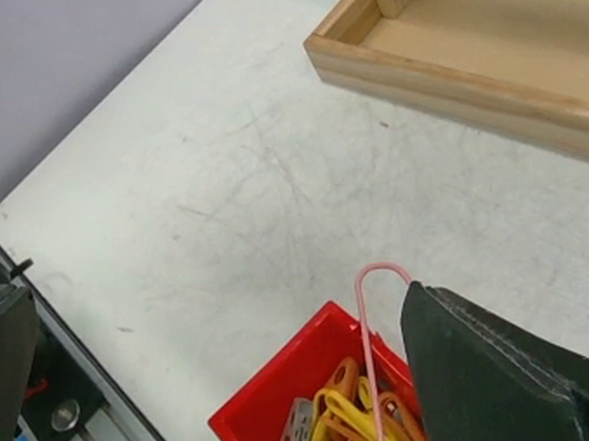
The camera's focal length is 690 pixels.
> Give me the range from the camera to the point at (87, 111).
88.7 centimeters
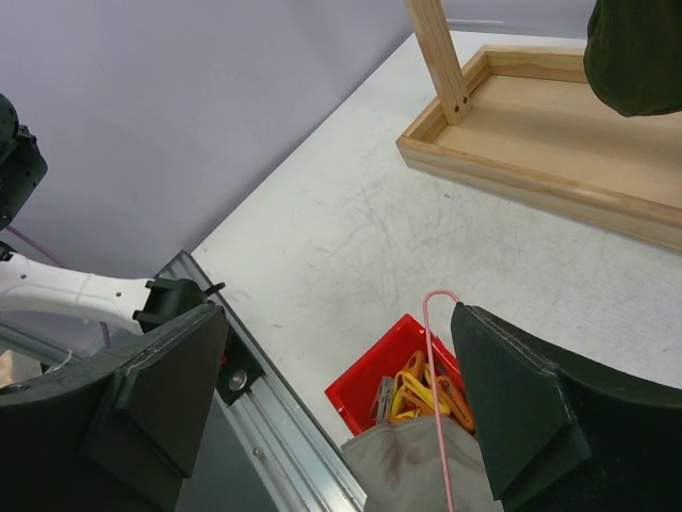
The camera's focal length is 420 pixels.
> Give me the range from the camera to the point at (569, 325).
42.8 centimeters
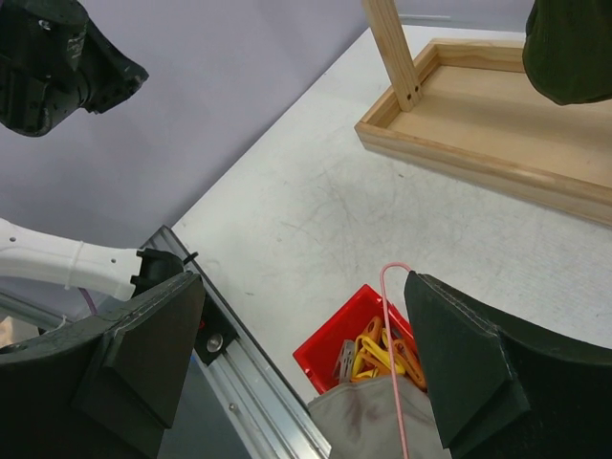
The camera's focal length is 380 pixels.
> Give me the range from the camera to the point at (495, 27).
72.9 centimeters
